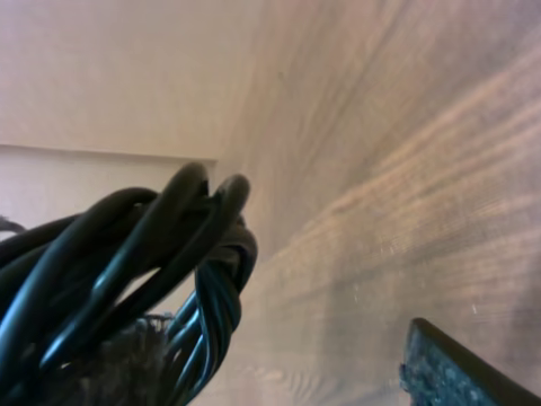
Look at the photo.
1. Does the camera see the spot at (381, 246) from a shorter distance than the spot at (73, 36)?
yes
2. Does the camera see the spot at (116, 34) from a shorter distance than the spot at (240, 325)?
yes
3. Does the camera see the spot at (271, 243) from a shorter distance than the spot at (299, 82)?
no
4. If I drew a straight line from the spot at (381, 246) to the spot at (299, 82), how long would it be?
24.7 centimetres
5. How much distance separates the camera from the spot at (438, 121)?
22.2 centimetres
